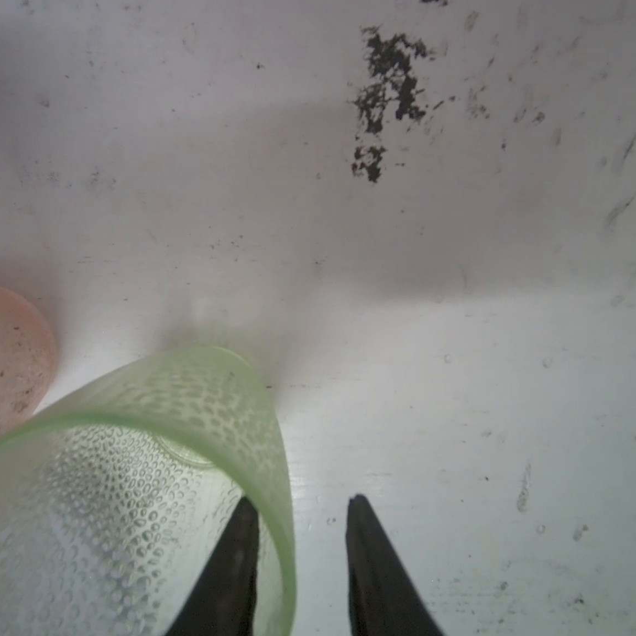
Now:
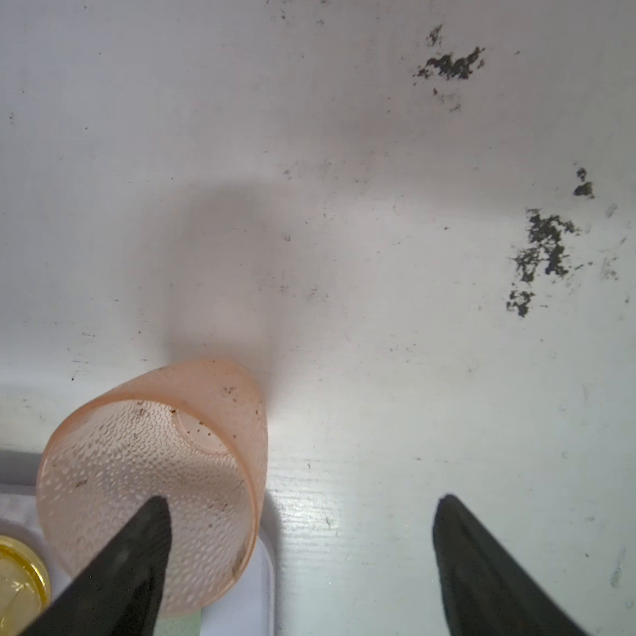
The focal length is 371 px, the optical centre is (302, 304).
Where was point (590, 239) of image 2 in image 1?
[448, 64]
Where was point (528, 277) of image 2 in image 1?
[376, 126]
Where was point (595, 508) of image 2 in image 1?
[491, 420]
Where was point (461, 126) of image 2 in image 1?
out of view
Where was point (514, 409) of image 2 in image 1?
[379, 306]
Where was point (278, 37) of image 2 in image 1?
out of view
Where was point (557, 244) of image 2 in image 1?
[406, 75]
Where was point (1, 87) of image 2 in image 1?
out of view
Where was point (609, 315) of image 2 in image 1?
[484, 168]
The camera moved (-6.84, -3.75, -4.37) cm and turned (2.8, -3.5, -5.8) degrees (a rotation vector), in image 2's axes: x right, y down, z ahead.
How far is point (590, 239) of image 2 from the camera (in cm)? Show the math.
In image 1: (448, 64)
Lens distortion: small, but non-square pixels can throw off triangulation
Estimated depth ≈ 17.3 cm
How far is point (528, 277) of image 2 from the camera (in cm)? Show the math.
In image 1: (376, 126)
Lens distortion: small, but non-square pixels can throw off triangulation
Estimated depth ≈ 17.7 cm
